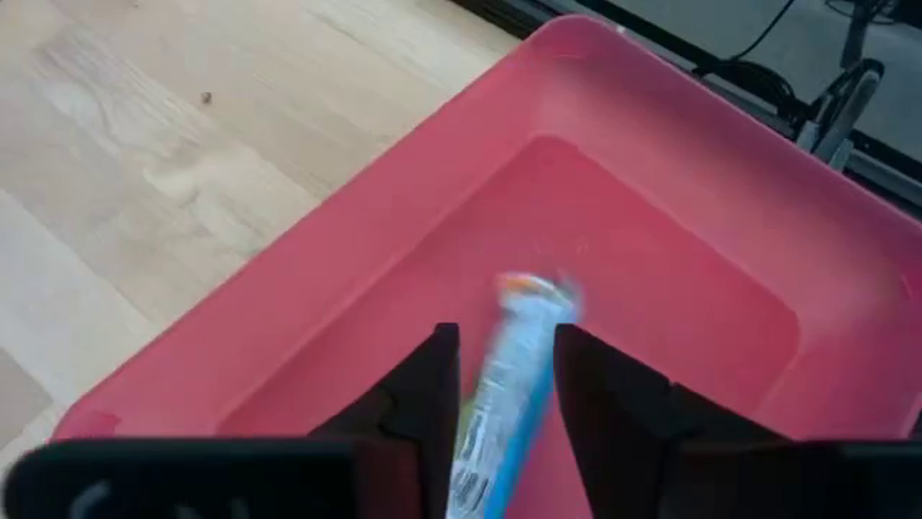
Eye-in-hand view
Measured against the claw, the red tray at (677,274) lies right.
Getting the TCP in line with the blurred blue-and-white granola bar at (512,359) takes 0.01 m to the right and 0.04 m down.
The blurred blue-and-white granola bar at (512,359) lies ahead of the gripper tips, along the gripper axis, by 0.06 m.
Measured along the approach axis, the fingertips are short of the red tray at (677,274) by 0.12 m.
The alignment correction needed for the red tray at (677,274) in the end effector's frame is 0.10 m to the right and 0.03 m down.
